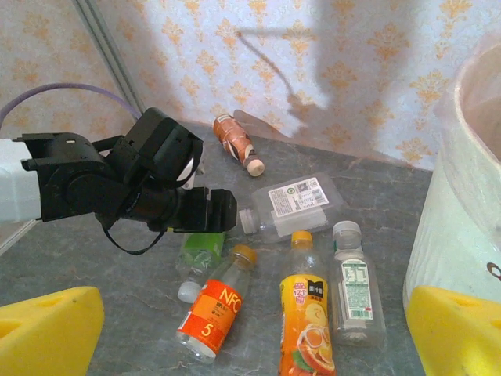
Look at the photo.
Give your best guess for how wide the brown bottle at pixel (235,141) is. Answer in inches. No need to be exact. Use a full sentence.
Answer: Width-wise, the brown bottle at pixel (235,141) comes in at 2 inches.
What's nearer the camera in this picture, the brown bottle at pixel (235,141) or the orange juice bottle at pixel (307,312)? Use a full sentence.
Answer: Of the brown bottle at pixel (235,141) and the orange juice bottle at pixel (307,312), nearest the camera position is the orange juice bottle.
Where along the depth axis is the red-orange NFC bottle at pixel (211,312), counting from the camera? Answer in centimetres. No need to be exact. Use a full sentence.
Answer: The camera is separated from the red-orange NFC bottle at pixel (211,312) by 38 centimetres.
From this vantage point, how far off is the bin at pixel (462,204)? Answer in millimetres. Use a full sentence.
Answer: The camera is separated from the bin at pixel (462,204) by 224 millimetres.
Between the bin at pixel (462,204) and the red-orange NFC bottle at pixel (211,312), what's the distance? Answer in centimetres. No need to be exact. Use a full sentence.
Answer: The vector from the bin at pixel (462,204) to the red-orange NFC bottle at pixel (211,312) has a length of 30 centimetres.
